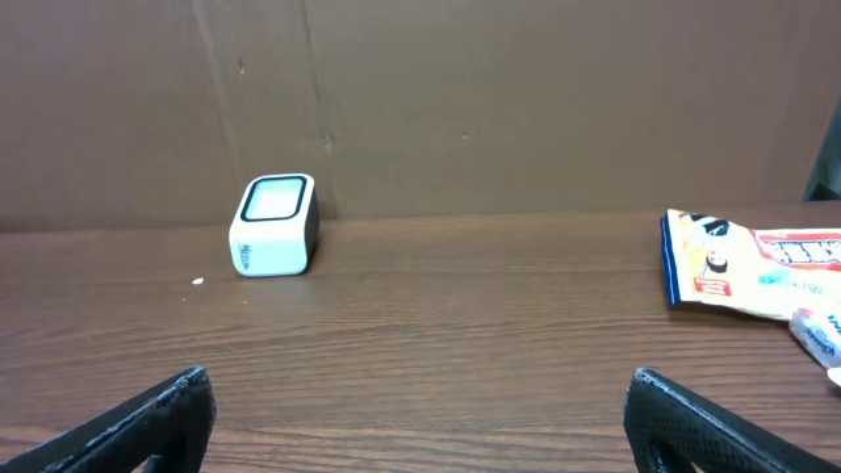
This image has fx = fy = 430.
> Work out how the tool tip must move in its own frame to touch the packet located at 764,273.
right: 30.7 centimeters, down: 11.6 centimeters, forward: 25.7 centimeters
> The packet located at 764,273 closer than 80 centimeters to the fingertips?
yes
